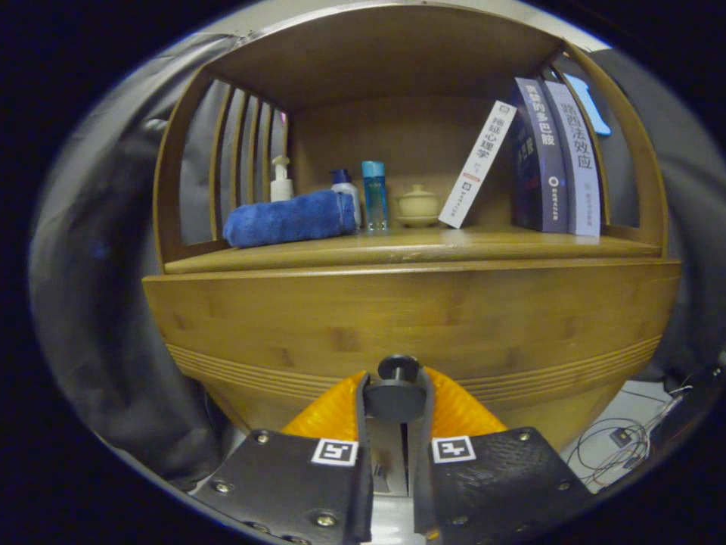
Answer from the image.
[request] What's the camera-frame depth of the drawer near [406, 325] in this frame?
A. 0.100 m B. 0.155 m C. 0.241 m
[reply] B
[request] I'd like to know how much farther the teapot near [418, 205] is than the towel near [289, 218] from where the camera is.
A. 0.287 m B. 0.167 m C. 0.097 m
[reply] C
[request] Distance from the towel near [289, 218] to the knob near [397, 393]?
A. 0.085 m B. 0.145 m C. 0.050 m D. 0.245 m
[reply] D
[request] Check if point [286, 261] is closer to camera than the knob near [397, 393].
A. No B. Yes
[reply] A
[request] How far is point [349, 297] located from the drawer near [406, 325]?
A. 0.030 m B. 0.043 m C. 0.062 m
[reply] B
